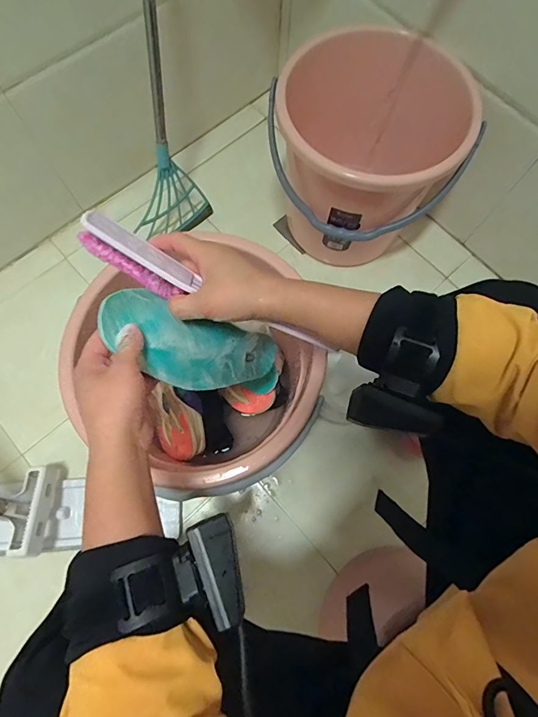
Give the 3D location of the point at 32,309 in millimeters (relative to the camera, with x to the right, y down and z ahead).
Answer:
(-469, -98, 780)

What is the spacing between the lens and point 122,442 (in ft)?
0.929

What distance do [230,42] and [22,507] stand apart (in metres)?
0.945

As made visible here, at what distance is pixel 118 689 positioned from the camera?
0.215m

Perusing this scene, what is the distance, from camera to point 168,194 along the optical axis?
0.769 m

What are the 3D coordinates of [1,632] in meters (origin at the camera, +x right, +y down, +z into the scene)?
(-0.458, 0.469, 0.672)

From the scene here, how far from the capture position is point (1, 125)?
623 millimetres

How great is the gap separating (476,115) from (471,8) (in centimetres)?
16.2

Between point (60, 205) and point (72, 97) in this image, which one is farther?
point (60, 205)

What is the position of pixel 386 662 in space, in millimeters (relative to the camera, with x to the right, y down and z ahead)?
(72, 186, 240)

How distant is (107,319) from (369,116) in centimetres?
68.9

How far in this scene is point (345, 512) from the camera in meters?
0.741

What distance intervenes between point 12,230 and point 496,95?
2.830 feet

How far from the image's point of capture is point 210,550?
0.884 feet

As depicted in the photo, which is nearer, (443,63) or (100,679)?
(100,679)

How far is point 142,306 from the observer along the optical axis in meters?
0.345

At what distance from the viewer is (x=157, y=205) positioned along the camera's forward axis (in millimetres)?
768

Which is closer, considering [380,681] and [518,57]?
[380,681]

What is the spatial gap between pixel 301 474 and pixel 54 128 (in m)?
0.749

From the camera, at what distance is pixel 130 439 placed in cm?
28.9

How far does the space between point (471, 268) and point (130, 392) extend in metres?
0.764

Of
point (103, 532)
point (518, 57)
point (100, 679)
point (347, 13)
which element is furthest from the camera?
point (347, 13)

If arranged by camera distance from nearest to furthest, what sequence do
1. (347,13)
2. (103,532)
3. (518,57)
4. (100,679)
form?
(100,679) < (103,532) < (518,57) < (347,13)
